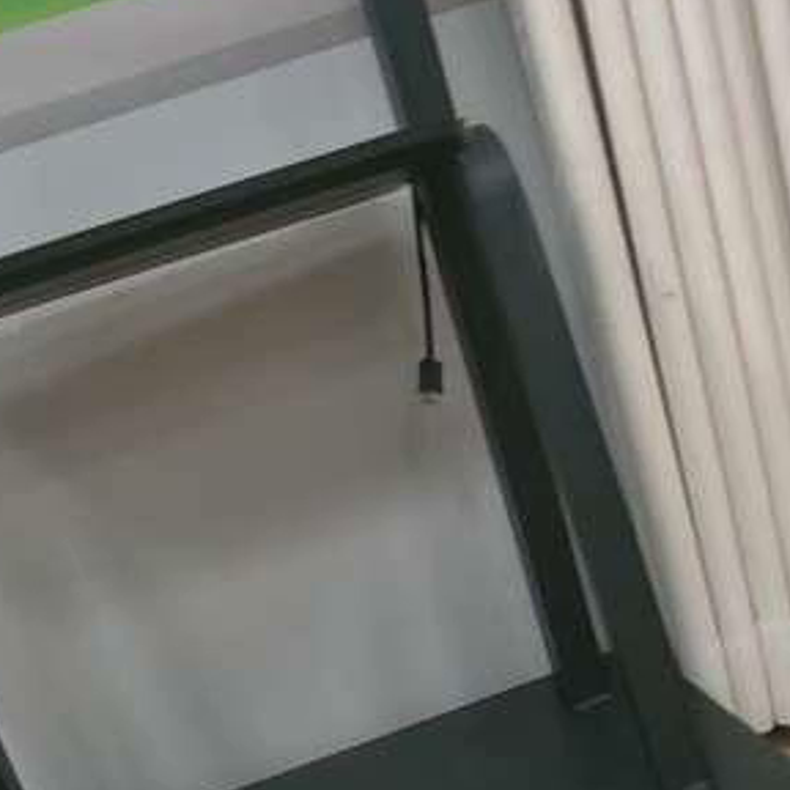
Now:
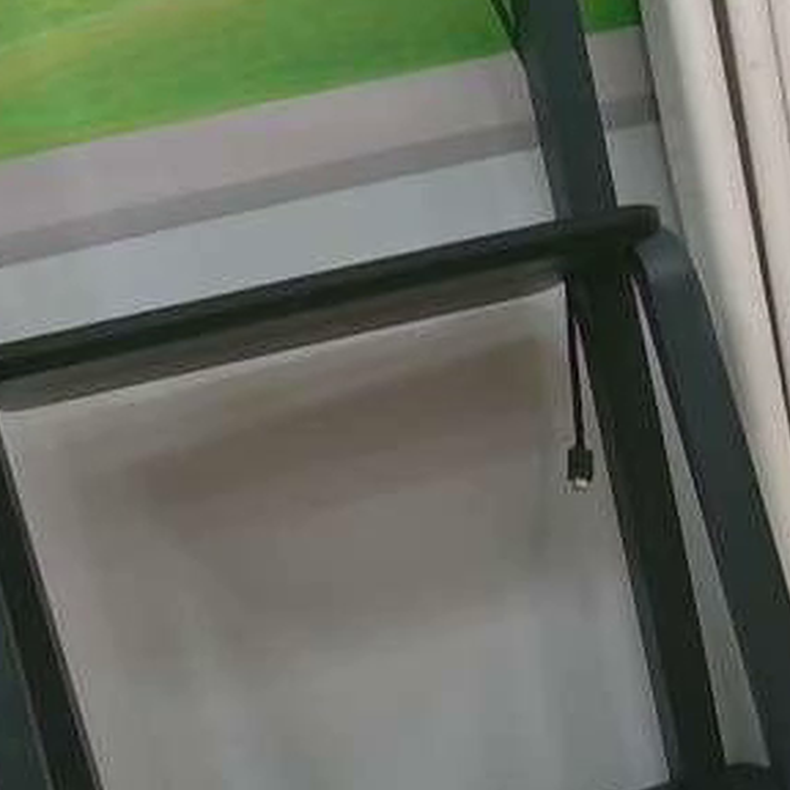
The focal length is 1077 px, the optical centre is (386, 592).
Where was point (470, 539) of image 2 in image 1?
[343, 449]
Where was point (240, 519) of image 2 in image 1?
[108, 448]
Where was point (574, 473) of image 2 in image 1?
[426, 386]
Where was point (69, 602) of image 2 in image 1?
out of view
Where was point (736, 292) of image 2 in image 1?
[582, 185]
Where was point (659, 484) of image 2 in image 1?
[517, 389]
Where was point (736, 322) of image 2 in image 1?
[584, 217]
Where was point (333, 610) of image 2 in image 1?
[212, 530]
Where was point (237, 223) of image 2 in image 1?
[70, 141]
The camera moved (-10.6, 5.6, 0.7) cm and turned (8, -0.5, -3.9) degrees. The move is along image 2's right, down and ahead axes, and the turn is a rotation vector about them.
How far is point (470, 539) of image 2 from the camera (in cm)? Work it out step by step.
Match in image 1: (343, 449)
Lens distortion: small
With the camera's turn undone = (343, 449) rotated by (-8, 0.5, 3.9) degrees = (357, 598)
Shift in x = 357 - 470 = -113 px
Pixels from centre = 357 - 386 = -29 px
Depth = (focal length × move right - pixels from centre × move ahead) / shift = (1077 × (-10.6) - (-29) × 0.7) / (-113) = (-11416.2 - (-20.3)) / (-113) = -11395.9 / (-113) = 100.8 cm
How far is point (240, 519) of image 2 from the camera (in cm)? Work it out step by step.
Match in image 1: (108, 448)
Lens distortion: small
With the camera's turn undone = (108, 448) rotated by (-8, 0.5, 3.9) degrees = (126, 581)
Shift in x = 126 - 240 = -114 px
Pixels from centre = 126 - 386 = -260 px
Depth = (focal length × move right - pixels from centre × move ahead) / shift = (1077 × (-10.6) - (-260) × 0.7) / (-114) = (-11416.2 - (-182)) / (-114) = -11234.2 / (-114) = 98.5 cm
